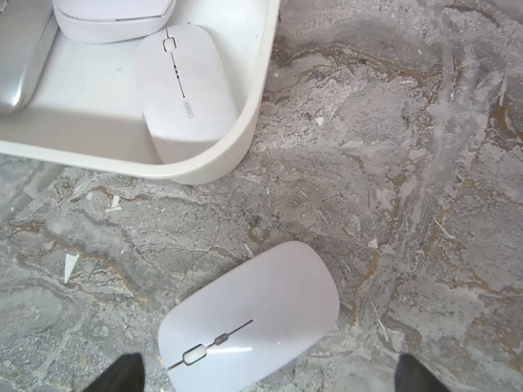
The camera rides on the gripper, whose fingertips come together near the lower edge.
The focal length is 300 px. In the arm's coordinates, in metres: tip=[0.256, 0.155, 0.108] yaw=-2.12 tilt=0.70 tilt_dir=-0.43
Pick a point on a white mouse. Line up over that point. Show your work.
White mouse: pixel (251, 320)
Going straight down, the gripper lands at: (283, 327)
Gap right in the image ~ -0.017 m
Gap up in the image ~ 0.003 m
Image right, in the arm's axes = (cos(yaw), sin(yaw)) = (cos(-2.12), sin(-2.12)) = (-0.522, -0.853)
Image up, in the arm's axes = (-sin(yaw), cos(yaw)) = (0.853, -0.522)
Move = gap right * image right + gap up * image up = -0.017 * (-0.522, -0.853) + 0.003 * (0.853, -0.522) = (0.011, 0.013) m
Target = tip + move = (0.256, 0.155) + (0.011, 0.013) = (0.267, 0.168) m
Distance to move = sqrt(0.011**2 + 0.013**2) = 0.017 m
Lined up to begin with (within 0.02 m)? 0.017 < 0.02, so yes
